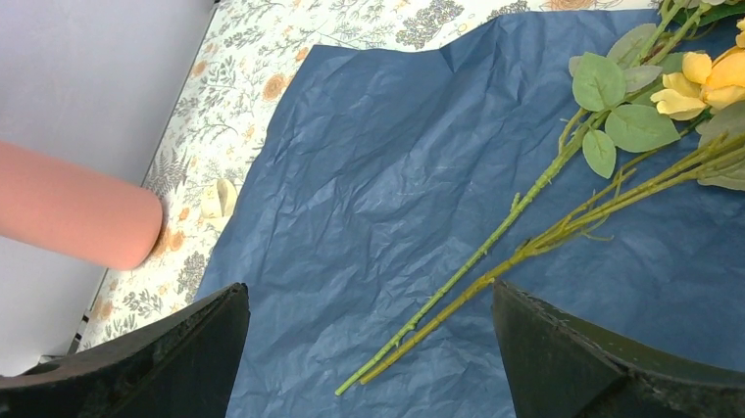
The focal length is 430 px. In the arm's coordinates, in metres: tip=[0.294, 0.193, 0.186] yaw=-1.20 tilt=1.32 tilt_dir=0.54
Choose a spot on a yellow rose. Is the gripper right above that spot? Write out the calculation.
Yellow rose: at (735, 78)
Where the gripper would land: (516, 350)
Offset right in the picture ≈ 0.148 m
Offset up in the picture ≈ 0.131 m
Picture right, in the arm's axes = (cos(yaw), sin(yaw)) = (cos(-1.20), sin(-1.20)) = (0.362, -0.932)
Picture up, in the arm's axes = (-sin(yaw), cos(yaw)) = (0.932, 0.362)
Move = offset right · picture right + offset up · picture up = 0.148 · (0.362, -0.932) + 0.131 · (0.932, 0.362) = (0.176, -0.091) m
Goal = tip + move = (0.294, 0.193) + (0.176, -0.091) = (0.470, 0.102) m
Length of the move = √(0.176² + (-0.091)²) = 0.198 m
Lined up (within 0.02 m)? 0.198 ≥ 0.02, so no
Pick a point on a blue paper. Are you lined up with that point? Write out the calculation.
Blue paper: at (412, 136)
Where the gripper would land: (516, 350)
Offset right in the picture ≈ -0.063 m
Offset up in the picture ≈ 0.189 m
Picture right, in the arm's axes = (cos(yaw), sin(yaw)) = (cos(-1.20), sin(-1.20)) = (0.362, -0.932)
Picture up, in the arm's axes = (-sin(yaw), cos(yaw)) = (0.932, 0.362)
Move = offset right · picture right + offset up · picture up = -0.063 · (0.362, -0.932) + 0.189 · (0.932, 0.362) = (0.153, 0.127) m
Goal = tip + move = (0.294, 0.193) + (0.153, 0.127) = (0.447, 0.320) m
Length of the move = √(0.153² + 0.127²) = 0.199 m
Lined up (within 0.02 m)? 0.199 ≥ 0.02, so no
